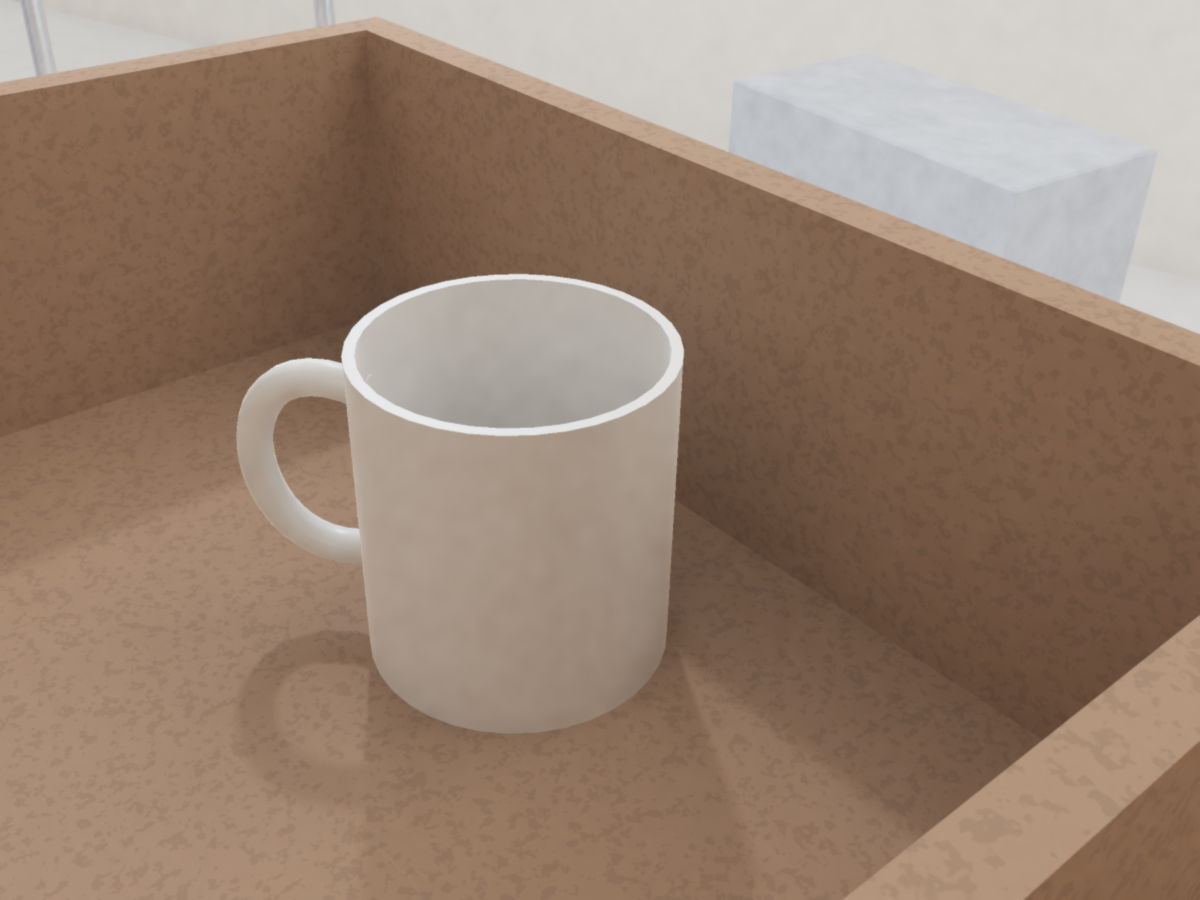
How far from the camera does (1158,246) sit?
2.538m

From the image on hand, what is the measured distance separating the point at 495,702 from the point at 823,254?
0.478 feet

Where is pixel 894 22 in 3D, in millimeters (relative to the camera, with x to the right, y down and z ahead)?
(599, -869, 2628)

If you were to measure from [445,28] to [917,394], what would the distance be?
3149 millimetres

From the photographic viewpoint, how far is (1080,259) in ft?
5.965

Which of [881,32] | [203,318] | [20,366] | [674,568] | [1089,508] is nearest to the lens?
[1089,508]

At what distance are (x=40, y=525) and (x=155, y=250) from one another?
0.363 ft

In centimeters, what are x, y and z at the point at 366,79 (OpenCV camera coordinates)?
(-8.9, -14.1, 49.1)

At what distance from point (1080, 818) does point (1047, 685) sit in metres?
0.175

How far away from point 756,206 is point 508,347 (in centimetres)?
8.0

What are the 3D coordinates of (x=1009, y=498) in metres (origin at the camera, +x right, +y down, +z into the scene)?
(0.102, 0.012, 0.322)

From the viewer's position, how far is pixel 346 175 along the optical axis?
0.503 meters

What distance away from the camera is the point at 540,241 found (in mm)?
441

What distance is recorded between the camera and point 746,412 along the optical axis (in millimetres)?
388

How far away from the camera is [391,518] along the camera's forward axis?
316 mm

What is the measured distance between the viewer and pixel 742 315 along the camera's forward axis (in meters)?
0.375

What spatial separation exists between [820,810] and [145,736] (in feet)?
0.571

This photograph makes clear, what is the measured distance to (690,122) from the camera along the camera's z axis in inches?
117.91

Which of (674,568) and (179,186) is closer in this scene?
(674,568)

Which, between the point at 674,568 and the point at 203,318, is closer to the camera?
the point at 674,568

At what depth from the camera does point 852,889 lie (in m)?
0.299

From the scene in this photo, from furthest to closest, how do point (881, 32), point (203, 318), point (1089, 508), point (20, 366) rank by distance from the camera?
point (881, 32) → point (203, 318) → point (20, 366) → point (1089, 508)

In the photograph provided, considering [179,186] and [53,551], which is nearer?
[53,551]
